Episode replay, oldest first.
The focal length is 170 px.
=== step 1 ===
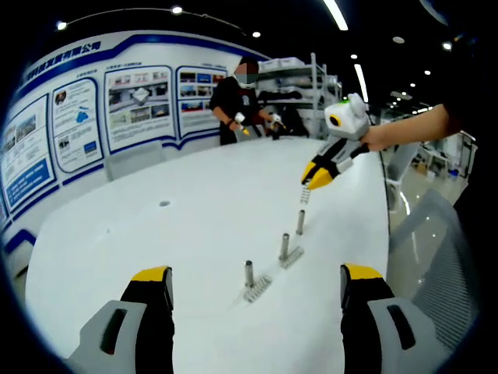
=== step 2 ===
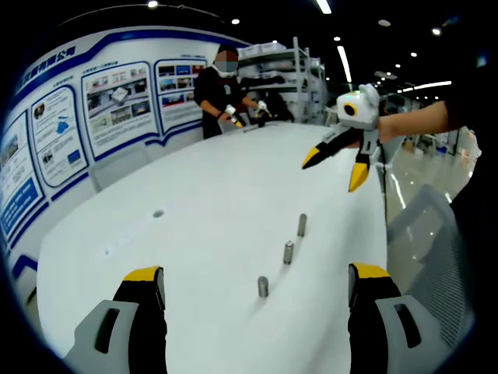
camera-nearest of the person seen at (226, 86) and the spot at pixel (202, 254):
The spot at pixel (202, 254)
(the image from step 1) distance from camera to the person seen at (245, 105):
147.7 cm
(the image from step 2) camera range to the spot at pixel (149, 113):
165.1 cm
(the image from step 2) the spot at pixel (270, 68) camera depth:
285.7 cm
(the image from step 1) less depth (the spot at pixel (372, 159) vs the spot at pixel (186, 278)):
The spot at pixel (186, 278)
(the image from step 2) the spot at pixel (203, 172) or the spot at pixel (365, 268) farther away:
The spot at pixel (203, 172)
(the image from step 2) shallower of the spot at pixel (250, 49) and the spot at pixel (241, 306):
The spot at pixel (241, 306)
